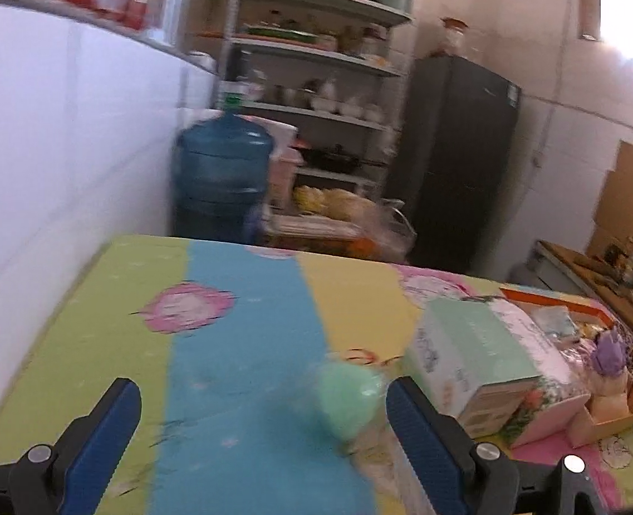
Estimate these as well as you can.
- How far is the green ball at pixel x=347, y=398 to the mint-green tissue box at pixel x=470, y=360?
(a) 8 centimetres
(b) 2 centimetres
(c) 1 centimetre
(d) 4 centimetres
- (a)
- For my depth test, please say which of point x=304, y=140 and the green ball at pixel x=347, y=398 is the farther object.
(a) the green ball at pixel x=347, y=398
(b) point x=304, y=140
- (b)
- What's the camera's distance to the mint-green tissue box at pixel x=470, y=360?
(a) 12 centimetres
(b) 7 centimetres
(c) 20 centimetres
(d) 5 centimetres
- (c)
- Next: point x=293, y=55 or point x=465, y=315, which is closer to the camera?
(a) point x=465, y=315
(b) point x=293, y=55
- (a)
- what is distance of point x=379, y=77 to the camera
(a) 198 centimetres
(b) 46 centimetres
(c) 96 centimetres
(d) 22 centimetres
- (a)
